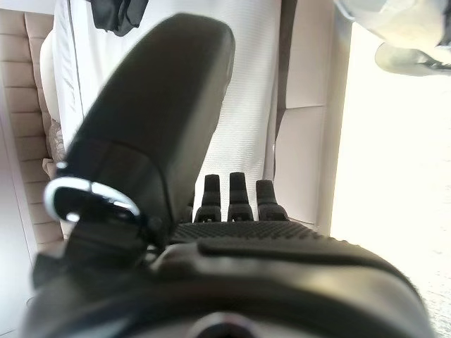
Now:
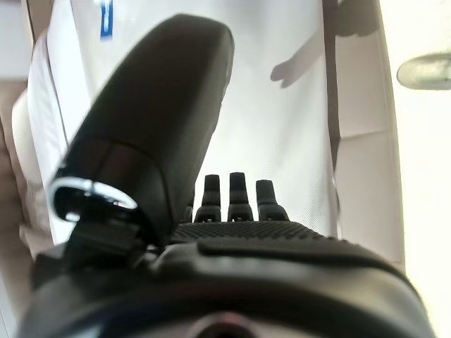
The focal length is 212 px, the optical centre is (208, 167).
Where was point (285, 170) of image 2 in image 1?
[223, 126]
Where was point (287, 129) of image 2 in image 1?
[229, 91]
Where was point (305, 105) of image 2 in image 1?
[247, 71]
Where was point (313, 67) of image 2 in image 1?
[259, 36]
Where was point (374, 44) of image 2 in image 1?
[328, 21]
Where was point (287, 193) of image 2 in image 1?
[223, 147]
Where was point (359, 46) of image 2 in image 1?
[312, 21]
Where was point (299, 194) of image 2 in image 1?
[233, 149]
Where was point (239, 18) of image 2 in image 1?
out of view
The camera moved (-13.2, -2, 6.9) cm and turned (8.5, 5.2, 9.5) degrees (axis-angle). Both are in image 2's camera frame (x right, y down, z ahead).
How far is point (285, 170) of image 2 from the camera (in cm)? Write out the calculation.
Match in image 1: (223, 126)
Lens distortion: small
Without the rotation = (223, 126) rotated by (-8.5, -5.2, -9.5) degrees = (199, 158)
Parallax in x = 199 − 285 = -86 px
Pixels from centre = 199 − 208 = -9 px
Depth = (focal length × move right − pixels from centre × move ahead) ÷ parallax = (212 × (-13.2) − (-9) × 6.9) ÷ (-86) = (-2798.4 − (-62.1)) ÷ (-86) = -2736.3 ÷ (-86) = 31.8 cm
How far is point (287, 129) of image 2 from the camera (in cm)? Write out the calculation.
Match in image 1: (229, 91)
Lens distortion: small
Without the rotation = (229, 91) rotated by (-8.5, -5.2, -9.5) degrees = (200, 124)
Parallax in x = 200 − 287 = -87 px
Pixels from centre = 200 − 208 = -8 px
Depth = (focal length × move right − pixels from centre × move ahead) ÷ parallax = (212 × (-13.2) − (-8) × 6.9) ÷ (-87) = (-2798.4 − (-55.2)) ÷ (-87) = -2743.2 ÷ (-87) = 31.5 cm
